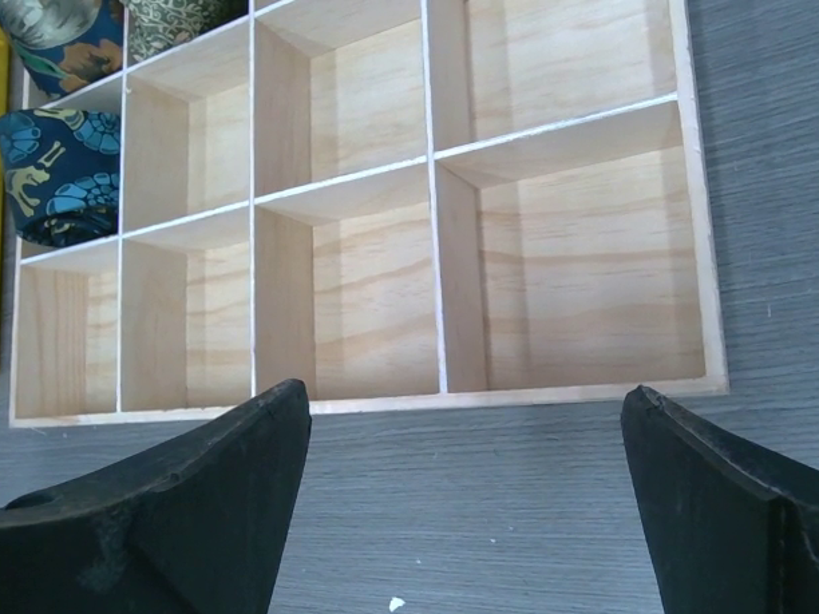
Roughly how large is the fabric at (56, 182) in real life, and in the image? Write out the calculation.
Real size ≈ 8.5 cm
Endpoints: (56, 110), (56, 246)
Size in the image = 246 - 110 = 136 px
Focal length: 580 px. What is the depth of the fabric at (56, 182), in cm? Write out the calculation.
Distance = focal length * real size / size in the image = 580 * 8.5 / 136 = 36.2 cm
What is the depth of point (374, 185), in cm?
29.0
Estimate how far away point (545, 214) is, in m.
0.28
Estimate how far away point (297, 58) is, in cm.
34.8
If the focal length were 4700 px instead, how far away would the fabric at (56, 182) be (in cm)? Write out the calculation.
Distance = focal length * real size / size in the image = 4700 * 8.5 / 136 = 293.8 cm
